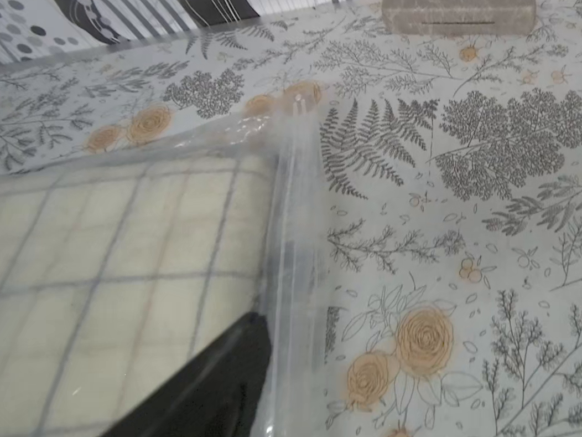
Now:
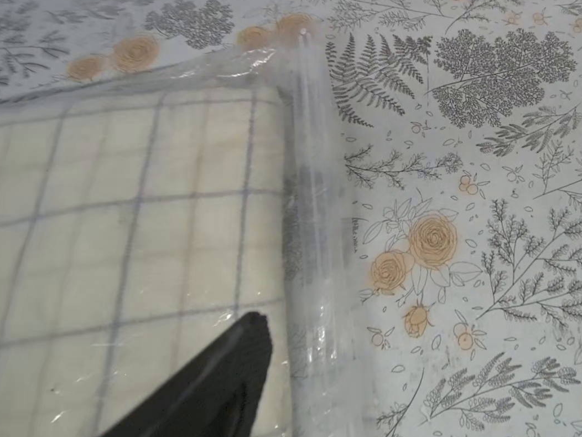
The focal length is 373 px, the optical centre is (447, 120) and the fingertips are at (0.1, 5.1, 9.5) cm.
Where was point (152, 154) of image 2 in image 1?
[122, 228]
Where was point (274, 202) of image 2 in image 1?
[239, 287]
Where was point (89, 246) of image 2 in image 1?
[35, 333]
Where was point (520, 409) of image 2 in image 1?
out of view
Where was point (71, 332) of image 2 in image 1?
out of view
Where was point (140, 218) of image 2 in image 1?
[93, 301]
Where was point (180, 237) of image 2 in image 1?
[129, 326]
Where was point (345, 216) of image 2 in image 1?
[323, 304]
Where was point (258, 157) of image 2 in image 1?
[228, 234]
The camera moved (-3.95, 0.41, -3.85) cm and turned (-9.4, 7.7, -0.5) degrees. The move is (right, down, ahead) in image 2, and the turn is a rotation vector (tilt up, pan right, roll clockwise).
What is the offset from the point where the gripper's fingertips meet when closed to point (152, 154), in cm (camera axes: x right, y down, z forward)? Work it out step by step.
Same point in image 1: (122, 228)
Lens distortion: small
Without the rotation = (122, 228) rotated by (9.4, -7.7, 0.5) degrees = (35, 171)
Shift in x = 35 - 152 = -117 px
Pixels from centre = 35 - 447 = -412 px
Depth = (focal length * move right - pixels from centre * move ahead) / shift = (373 * (-3.95) - (-412) * (-3.85)) / (-117) = (-1473.35 - 1586.2) / (-117) = -3059.55 / (-117) = 26.2 cm
Right of the camera ~ -20.8 cm
Down from the camera ~ 2.2 cm
Offset = (right, down, depth) - fingertips = (-20.8, 2.2, 26.2) - (0.1, 5.1, 9.5) = (-20.9, -2.9, 16.7) cm
Is that point where the fingertips would close? no
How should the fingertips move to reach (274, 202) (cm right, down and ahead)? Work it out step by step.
Same point in image 1: (239, 287)
Lens distortion: small
Without the rotation = (239, 287) rotated by (9.4, -7.7, 0.5) degrees = (182, 227)
Shift in x = 182 - 274 = -92 px
Pixels from centre = 182 - 447 = -265 px
Depth = (focal length * move right - pixels from centre * move ahead) / shift = (373 * (-3.95) - (-265) * (-3.85)) / (-92) = (-1473.35 - 1020.25) / (-92) = -2493.6 / (-92) = 27.1 cm
Right of the camera ~ -12.6 cm
Down from the camera ~ 5.6 cm
Offset = (right, down, depth) - fingertips = (-12.6, 5.6, 27.1) - (0.1, 5.1, 9.5) = (-12.7, 0.5, 17.6) cm
Is that point where the fingertips would close? no
